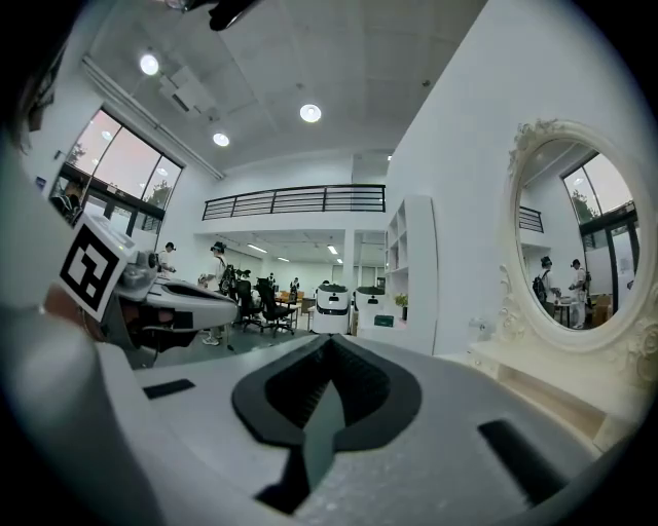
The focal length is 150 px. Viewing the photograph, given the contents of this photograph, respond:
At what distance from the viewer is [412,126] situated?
4.720 feet

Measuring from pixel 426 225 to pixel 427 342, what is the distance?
0.96 metres

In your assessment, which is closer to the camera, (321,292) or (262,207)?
(321,292)

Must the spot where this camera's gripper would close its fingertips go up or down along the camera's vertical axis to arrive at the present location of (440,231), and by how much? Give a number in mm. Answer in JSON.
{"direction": "up", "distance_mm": 258}

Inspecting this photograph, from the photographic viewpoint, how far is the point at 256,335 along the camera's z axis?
2518 mm

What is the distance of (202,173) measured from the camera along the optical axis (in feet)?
13.83

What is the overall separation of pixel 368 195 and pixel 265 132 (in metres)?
3.65

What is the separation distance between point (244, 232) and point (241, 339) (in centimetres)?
309.3

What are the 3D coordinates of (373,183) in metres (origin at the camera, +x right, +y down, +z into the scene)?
(1.289, -2.187, 4.194)

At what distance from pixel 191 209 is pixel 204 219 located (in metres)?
0.57

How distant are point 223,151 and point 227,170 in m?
0.78

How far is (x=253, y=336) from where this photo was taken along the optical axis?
243.8 cm

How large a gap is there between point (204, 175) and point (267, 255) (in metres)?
4.03

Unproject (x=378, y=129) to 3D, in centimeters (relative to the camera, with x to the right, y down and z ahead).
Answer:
(139.6, -364.6, 354.9)

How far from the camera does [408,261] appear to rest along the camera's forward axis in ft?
3.79

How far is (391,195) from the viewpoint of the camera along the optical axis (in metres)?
2.94

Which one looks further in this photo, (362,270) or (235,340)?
(362,270)

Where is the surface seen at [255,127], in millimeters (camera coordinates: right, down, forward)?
(-2210, -3857, 3509)

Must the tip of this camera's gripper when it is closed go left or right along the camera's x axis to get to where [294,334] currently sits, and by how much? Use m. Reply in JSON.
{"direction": "left", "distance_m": 0.703}

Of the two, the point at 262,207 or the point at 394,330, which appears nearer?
the point at 394,330

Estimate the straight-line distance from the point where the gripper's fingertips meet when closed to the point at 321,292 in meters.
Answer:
2.57

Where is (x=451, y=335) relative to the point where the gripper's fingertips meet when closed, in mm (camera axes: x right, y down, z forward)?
(799, 455, 678)

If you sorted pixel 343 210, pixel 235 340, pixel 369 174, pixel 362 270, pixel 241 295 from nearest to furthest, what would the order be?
1. pixel 235 340
2. pixel 241 295
3. pixel 343 210
4. pixel 369 174
5. pixel 362 270

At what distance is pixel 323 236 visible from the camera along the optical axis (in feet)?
14.12

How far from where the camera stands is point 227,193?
458.5 centimetres

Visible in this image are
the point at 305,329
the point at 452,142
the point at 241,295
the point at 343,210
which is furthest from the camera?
the point at 343,210

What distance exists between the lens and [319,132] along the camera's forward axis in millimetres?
3750
